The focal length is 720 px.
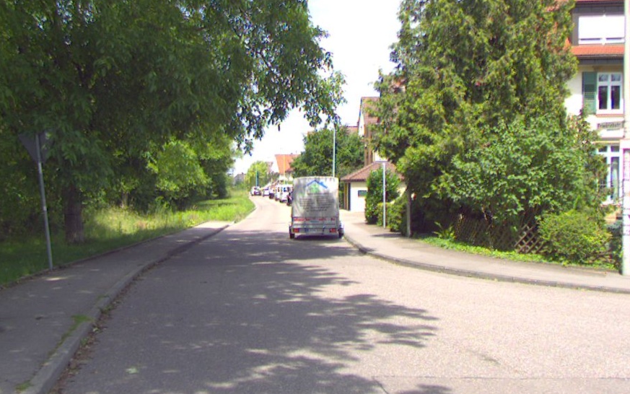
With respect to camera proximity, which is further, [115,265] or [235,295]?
[115,265]

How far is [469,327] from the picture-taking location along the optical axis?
30.2ft

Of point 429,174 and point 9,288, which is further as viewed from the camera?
point 429,174

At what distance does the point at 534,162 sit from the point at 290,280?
24.6ft

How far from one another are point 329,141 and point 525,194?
55.3 meters

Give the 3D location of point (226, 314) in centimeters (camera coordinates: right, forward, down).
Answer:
(-116, 929, 148)

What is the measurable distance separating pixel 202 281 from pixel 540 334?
6119 millimetres

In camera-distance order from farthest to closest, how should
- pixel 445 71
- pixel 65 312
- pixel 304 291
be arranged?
pixel 445 71
pixel 304 291
pixel 65 312

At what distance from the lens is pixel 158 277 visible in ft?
43.5

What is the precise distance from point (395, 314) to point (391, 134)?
42.7ft

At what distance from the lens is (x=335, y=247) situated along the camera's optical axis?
803 inches

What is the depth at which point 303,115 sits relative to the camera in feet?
63.3

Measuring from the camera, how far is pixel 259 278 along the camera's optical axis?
44.5ft

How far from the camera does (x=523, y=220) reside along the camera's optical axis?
17.8 meters

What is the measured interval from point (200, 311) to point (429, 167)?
12.5 meters

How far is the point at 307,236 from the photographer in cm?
2600

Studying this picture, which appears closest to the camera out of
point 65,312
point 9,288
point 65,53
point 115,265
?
point 65,312

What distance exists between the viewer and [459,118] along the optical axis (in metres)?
19.6

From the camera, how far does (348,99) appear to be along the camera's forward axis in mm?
18723

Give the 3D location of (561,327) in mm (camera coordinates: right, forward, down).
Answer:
(3042, 9554, 1585)

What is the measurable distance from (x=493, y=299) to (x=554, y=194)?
584cm

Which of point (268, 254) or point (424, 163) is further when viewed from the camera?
point (424, 163)

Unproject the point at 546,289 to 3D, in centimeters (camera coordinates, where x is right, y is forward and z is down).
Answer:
(408, 1360, 159)
